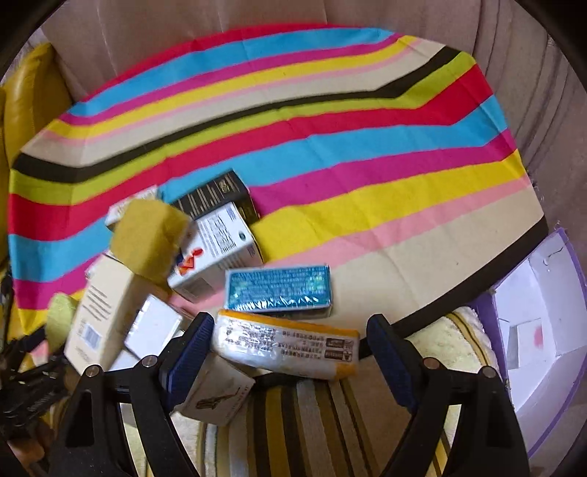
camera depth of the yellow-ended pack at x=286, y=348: 0.088 metres
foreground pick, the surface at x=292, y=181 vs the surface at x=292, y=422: The surface at x=292, y=422
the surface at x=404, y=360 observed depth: 0.070 metres
